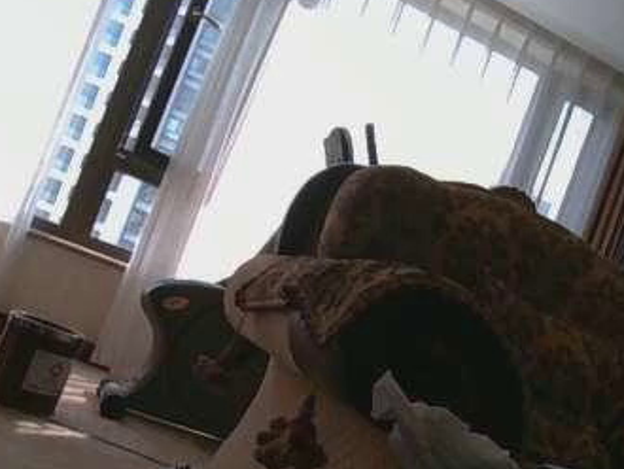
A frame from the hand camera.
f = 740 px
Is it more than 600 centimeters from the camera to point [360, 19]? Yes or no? No.
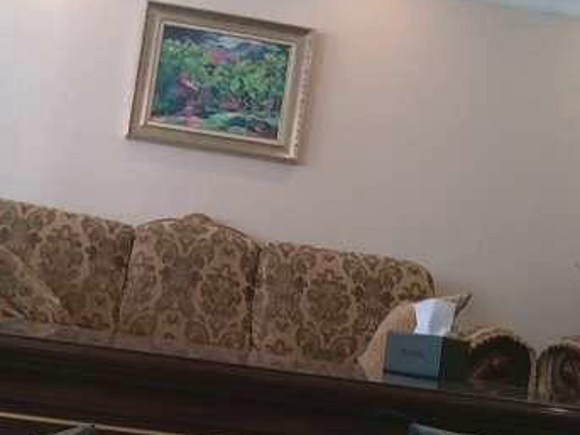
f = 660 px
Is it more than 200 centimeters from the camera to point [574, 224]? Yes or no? Yes.
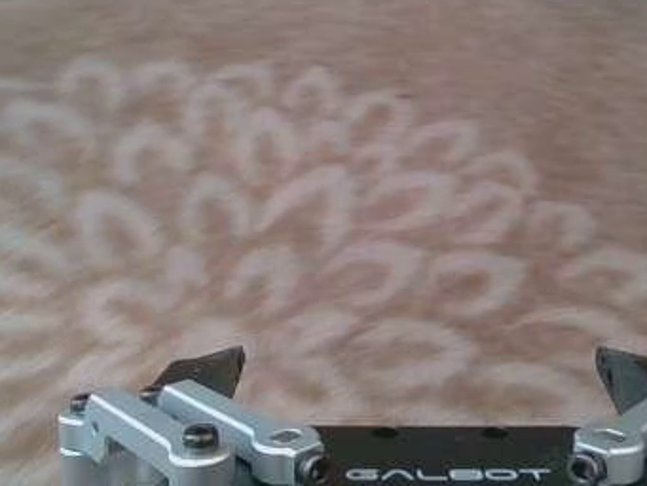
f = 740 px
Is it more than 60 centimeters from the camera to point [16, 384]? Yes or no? No.
